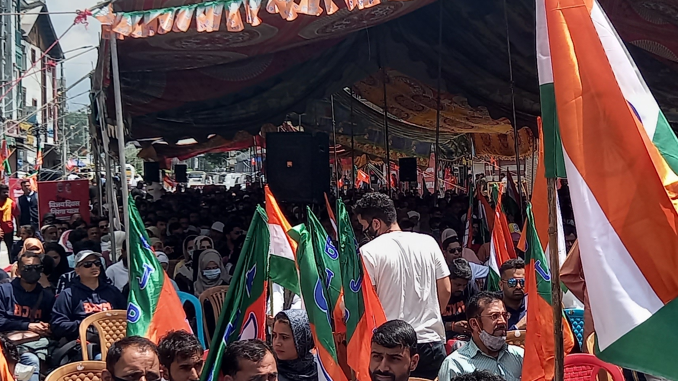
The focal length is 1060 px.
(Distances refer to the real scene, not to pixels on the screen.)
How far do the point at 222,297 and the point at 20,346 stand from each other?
1473 mm

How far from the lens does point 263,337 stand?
208 inches

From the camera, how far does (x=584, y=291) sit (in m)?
4.23

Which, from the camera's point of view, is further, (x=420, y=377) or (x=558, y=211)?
(x=420, y=377)

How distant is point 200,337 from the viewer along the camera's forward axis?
7455mm

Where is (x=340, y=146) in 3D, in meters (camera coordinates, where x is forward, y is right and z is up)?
(24.39, 0.06, 0.98)

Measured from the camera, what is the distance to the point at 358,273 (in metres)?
6.00

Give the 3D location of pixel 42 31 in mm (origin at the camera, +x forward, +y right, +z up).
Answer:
(70876, -18520, 9958)

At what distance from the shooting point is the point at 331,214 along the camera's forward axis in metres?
10.3

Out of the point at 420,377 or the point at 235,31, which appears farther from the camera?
the point at 235,31

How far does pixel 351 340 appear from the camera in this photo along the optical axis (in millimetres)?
5775

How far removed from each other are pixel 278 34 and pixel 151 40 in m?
1.11

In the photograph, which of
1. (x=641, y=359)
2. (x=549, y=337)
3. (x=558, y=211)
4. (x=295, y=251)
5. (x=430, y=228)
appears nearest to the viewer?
(x=641, y=359)

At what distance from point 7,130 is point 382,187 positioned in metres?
9.64

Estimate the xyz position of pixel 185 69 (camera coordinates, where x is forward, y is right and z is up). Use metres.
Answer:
(11.28, -1.54, 1.23)

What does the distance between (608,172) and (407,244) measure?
317 cm

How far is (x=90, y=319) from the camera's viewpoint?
657 cm

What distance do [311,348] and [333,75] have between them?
622 centimetres

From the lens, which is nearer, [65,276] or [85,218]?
[65,276]

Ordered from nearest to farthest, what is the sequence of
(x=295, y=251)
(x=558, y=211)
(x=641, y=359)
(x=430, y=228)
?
(x=641, y=359) → (x=558, y=211) → (x=295, y=251) → (x=430, y=228)

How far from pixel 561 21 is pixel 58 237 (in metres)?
9.76

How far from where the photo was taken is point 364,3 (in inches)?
293

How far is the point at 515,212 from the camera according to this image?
15.6 metres
